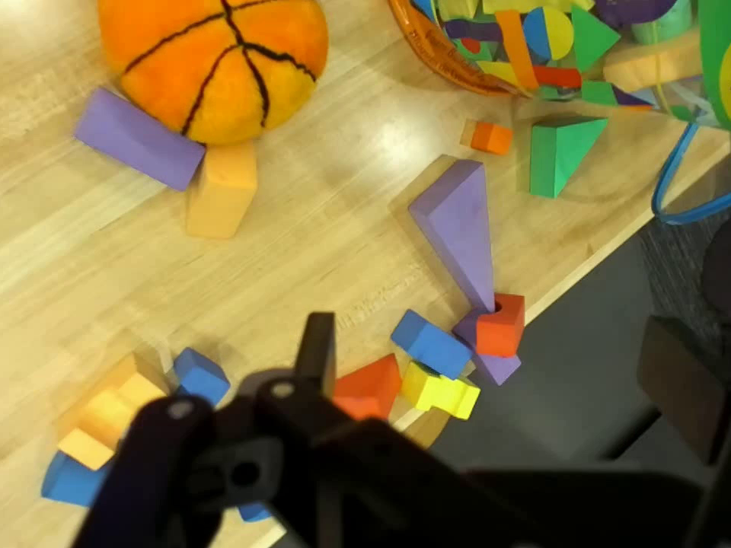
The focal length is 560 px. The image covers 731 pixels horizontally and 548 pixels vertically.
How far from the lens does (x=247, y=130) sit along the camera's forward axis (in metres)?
0.366

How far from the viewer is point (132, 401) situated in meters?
0.436

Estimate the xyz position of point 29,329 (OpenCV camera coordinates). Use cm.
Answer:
(-24.5, 4.1, 41.9)

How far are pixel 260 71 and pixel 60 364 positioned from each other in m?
0.275

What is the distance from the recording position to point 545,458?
2.096m

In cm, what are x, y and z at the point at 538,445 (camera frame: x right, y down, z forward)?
(64.5, 63.8, 205.0)

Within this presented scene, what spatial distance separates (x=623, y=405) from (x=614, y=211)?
71.33 inches

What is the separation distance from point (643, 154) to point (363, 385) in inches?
16.84

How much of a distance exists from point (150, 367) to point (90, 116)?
204 millimetres

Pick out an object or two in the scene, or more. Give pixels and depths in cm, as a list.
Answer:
- cream notched-arch block [107,411]: 44.2 cm

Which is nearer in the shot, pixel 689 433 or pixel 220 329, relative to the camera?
pixel 689 433

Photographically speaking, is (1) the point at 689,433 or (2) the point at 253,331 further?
(2) the point at 253,331

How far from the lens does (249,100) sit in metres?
0.340

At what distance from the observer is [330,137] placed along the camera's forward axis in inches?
18.68

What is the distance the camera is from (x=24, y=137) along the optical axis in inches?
15.06

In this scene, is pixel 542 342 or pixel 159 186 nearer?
pixel 159 186

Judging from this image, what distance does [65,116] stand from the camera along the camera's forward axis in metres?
0.389

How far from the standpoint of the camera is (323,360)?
12.8 centimetres
